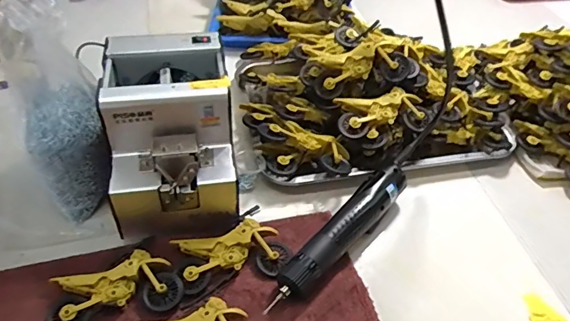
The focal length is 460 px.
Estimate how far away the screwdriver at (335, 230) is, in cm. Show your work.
Opposite edges: (402, 171), (263, 314)
True size across the line of sight: about 21.1 cm
Apparent size = sqrt((402 - 263)^2 + (314 - 171)^2) = 199 px
Distance = focal length * true size / apparent size = 460 * 21.1 / 199 = 48.8 cm
